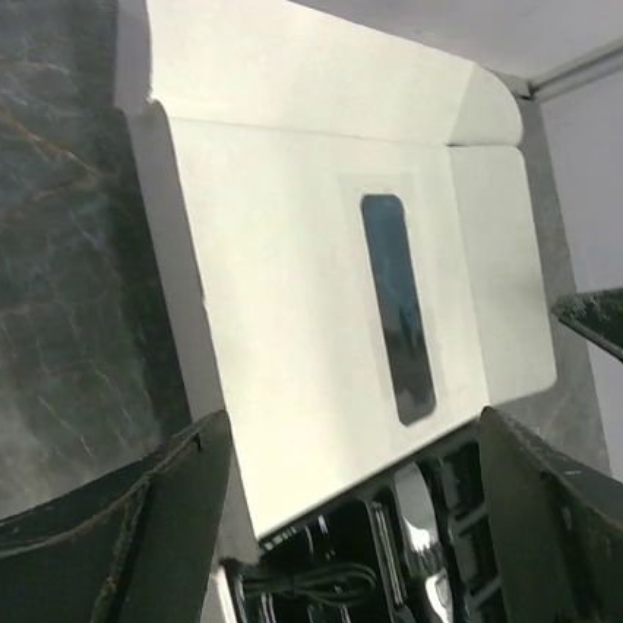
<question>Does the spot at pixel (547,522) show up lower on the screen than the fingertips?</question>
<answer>Yes.</answer>
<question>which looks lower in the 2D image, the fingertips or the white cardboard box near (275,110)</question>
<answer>The fingertips.</answer>
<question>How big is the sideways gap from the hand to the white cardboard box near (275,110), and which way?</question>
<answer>0.044 m left.</answer>
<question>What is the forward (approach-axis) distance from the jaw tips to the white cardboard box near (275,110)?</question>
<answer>0.220 m.</answer>
